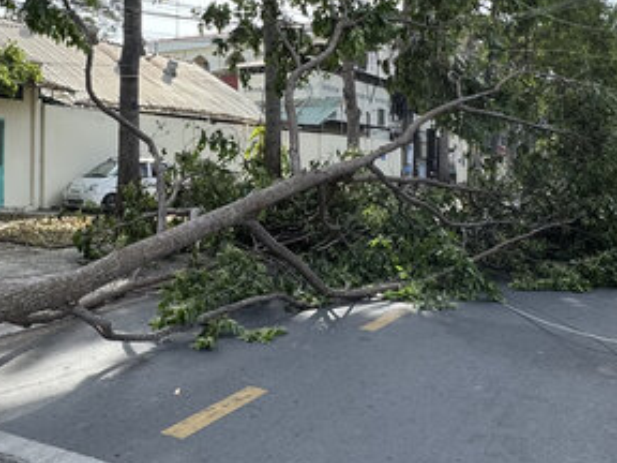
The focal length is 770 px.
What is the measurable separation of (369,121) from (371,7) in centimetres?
3102

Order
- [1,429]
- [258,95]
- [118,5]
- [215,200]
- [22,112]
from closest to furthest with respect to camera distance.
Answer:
[1,429] → [215,200] → [118,5] → [22,112] → [258,95]

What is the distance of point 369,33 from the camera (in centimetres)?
1007

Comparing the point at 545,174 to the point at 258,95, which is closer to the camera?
the point at 545,174

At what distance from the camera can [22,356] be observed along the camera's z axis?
6021 millimetres

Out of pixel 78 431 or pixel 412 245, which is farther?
pixel 412 245

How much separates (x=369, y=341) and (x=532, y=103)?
19.7 feet

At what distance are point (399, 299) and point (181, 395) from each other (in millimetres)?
3848

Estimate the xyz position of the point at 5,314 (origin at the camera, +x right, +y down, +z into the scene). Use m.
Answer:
(-1.94, 0.52, 4.74)

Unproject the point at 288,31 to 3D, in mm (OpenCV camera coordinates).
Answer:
(-329, -3001, 11248)

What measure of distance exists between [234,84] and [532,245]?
27561mm

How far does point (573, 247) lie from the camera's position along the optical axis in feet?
35.7

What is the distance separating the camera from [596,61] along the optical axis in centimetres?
3880

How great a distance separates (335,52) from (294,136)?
1289 millimetres

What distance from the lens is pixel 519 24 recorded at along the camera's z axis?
93.1 feet

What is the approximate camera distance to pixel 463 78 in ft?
35.9

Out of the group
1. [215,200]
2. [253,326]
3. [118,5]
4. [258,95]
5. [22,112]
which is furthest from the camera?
[258,95]

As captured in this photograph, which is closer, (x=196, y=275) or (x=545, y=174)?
(x=196, y=275)

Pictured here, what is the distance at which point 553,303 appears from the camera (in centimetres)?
899

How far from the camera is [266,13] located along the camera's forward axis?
10.8 m

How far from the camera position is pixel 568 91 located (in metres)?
11.0

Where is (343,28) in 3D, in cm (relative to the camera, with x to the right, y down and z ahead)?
(45, -276, 1032)

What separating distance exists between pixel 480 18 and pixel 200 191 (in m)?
4.83
